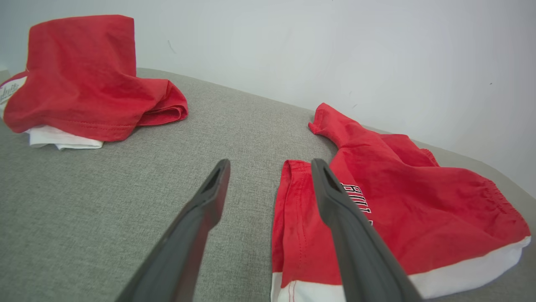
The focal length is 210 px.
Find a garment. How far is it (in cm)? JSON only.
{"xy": [82, 95], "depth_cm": 19.2}
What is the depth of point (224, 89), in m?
0.419
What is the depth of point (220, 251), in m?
0.154
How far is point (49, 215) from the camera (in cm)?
14.3
